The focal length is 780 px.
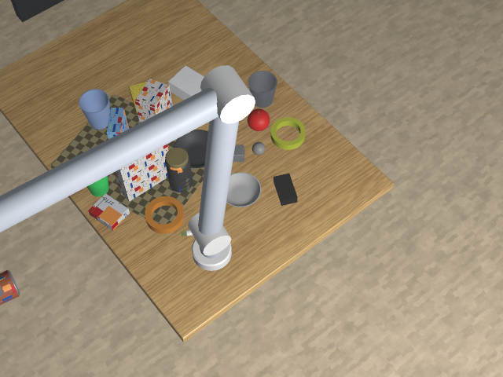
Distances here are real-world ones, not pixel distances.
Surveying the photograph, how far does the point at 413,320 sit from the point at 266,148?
3.378 feet

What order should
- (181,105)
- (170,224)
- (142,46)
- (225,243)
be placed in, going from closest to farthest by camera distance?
(181,105) → (225,243) → (170,224) → (142,46)

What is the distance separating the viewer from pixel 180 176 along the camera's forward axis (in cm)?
218.5

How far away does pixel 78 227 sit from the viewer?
317.4 cm

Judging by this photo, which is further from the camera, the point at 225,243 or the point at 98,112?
the point at 98,112

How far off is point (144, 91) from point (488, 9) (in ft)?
7.231

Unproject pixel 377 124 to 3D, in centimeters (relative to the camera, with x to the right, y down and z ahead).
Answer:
(55.7, -28.3, 342.8)

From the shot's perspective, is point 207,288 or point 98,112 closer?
point 207,288

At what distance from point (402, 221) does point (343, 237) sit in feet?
0.844

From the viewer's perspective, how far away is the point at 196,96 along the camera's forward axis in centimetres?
159.4

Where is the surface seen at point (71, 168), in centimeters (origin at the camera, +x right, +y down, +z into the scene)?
(-35.5, -3.9, 153.1)

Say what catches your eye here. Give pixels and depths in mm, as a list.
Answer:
- bowl (243, 190): 2261 mm

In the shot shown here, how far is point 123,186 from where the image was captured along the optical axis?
219.3 centimetres

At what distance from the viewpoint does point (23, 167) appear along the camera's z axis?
3.333m

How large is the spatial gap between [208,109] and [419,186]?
6.077 feet

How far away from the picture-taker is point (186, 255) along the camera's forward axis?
2.155 meters

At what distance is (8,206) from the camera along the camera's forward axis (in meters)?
1.504

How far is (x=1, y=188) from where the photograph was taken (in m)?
3.280
